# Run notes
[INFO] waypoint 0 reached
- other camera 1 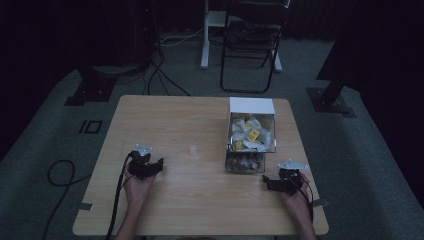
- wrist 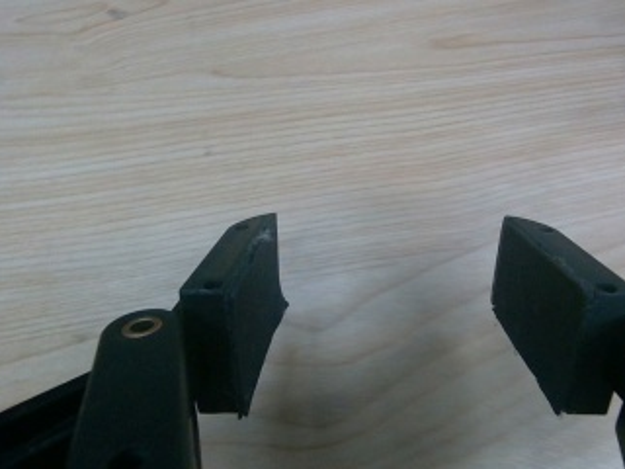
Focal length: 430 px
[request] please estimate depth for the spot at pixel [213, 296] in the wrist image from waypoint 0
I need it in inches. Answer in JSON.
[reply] {"answer_in": 2.8}
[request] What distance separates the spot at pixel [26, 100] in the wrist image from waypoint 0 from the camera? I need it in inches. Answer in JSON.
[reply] {"answer_in": 6.9}
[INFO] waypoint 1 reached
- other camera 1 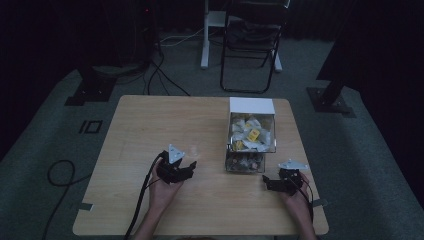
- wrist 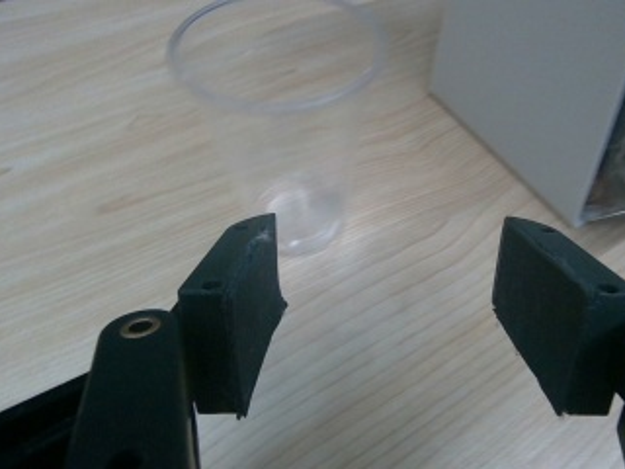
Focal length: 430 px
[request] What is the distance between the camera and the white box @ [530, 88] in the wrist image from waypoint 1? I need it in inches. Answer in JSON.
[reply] {"answer_in": 7.6}
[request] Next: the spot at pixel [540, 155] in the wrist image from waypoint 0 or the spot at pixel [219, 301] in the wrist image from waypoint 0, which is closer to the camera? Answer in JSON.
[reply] {"answer": "spot at pixel [219, 301] in the wrist image from waypoint 0"}
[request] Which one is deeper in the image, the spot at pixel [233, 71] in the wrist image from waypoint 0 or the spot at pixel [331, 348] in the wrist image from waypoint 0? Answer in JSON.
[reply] {"answer": "spot at pixel [233, 71] in the wrist image from waypoint 0"}
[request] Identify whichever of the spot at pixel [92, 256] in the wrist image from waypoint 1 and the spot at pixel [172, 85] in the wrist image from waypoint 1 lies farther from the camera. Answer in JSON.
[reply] {"answer": "spot at pixel [172, 85] in the wrist image from waypoint 1"}
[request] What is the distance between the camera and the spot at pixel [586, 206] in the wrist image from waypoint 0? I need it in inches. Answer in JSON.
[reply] {"answer_in": 5.3}
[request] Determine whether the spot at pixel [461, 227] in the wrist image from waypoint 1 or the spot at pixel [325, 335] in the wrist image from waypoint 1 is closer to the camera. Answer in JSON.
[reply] {"answer": "spot at pixel [325, 335] in the wrist image from waypoint 1"}
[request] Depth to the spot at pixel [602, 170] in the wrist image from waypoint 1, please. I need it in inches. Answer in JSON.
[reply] {"answer_in": 7.0}
